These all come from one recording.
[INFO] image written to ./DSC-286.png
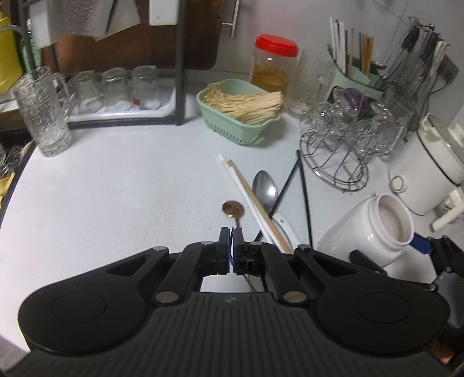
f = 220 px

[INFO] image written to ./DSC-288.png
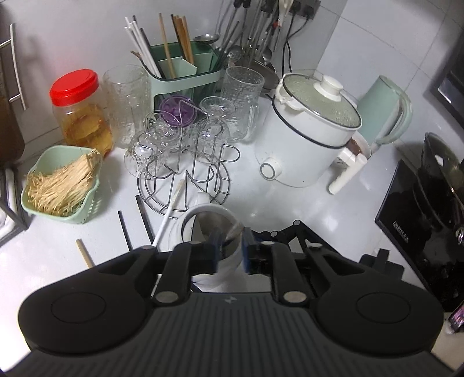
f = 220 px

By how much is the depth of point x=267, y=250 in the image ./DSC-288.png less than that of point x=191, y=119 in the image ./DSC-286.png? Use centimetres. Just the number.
30.9
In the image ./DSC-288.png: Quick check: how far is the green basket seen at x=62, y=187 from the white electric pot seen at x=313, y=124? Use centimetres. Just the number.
40.0
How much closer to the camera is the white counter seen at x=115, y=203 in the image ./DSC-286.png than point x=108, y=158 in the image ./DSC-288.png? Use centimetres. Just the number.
10.0
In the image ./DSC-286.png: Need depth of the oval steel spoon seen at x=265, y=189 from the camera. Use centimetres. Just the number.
31.5
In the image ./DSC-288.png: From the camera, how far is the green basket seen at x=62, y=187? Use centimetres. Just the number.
25.4
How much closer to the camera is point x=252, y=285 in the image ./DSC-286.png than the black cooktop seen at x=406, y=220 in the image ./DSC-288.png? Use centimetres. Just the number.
21.6
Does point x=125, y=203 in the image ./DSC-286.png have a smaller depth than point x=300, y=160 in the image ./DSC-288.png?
Yes
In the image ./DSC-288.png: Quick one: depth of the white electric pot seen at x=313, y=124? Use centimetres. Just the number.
31.7
